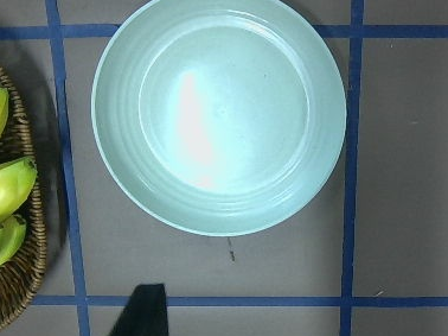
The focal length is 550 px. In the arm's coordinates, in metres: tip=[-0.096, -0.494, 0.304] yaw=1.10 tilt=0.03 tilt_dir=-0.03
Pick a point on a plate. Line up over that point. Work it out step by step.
Plate: pixel (218, 105)
Going straight down, the gripper lands at: (309, 122)
Offset right in the picture ≈ -0.073 m
Offset up in the picture ≈ 0.016 m
Picture right, in the arm's axes = (cos(yaw), sin(yaw)) = (cos(1.10), sin(1.10)) = (0.454, 0.891)
Picture up, in the arm's axes = (-sin(yaw), cos(yaw)) = (-0.891, 0.454)
Move = offset right · picture right + offset up · picture up = -0.073 · (0.454, 0.891) + 0.016 · (-0.891, 0.454) = (-0.047, -0.058) m
Target = tip + move = (-0.096, -0.494) + (-0.047, -0.058) = (-0.143, -0.552) m
Distance to move = √((-0.047)² + (-0.058)²) = 0.075 m
Lined up before moving (within 0.02 m)? 0.075 ≥ 0.02, so no
